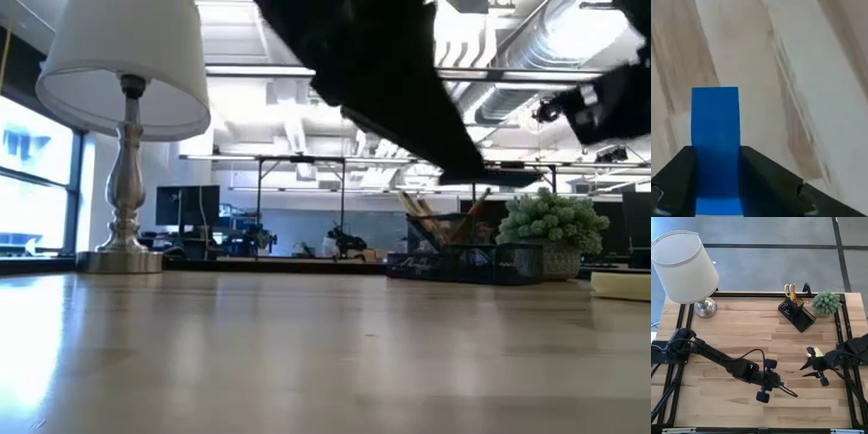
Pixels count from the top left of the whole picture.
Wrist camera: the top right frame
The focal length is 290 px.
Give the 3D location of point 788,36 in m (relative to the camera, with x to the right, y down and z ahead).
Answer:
(0.020, -0.052, 0.219)

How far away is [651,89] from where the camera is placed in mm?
200

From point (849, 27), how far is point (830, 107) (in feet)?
0.207

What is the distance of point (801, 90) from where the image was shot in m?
0.206

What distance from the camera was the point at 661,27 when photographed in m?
0.218

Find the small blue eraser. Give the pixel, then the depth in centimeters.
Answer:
[715, 146], 10.2 centimeters

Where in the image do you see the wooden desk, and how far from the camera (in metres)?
[837,82], 0.209 metres

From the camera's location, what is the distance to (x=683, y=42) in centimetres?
21.4

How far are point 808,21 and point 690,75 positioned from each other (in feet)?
0.314

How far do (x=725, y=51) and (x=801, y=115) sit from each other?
7.1 centimetres

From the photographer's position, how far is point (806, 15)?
0.226 meters

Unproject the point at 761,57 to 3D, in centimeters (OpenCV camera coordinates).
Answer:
(0.1, -3.7, 21.3)

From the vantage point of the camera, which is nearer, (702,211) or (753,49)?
(702,211)

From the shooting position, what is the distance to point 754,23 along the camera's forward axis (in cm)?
22.2

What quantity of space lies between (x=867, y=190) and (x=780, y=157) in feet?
0.174

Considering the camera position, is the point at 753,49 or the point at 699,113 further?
the point at 753,49

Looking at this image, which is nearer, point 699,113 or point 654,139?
point 699,113

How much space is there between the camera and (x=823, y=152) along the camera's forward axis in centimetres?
19.2

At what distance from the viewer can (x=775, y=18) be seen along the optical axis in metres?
0.224
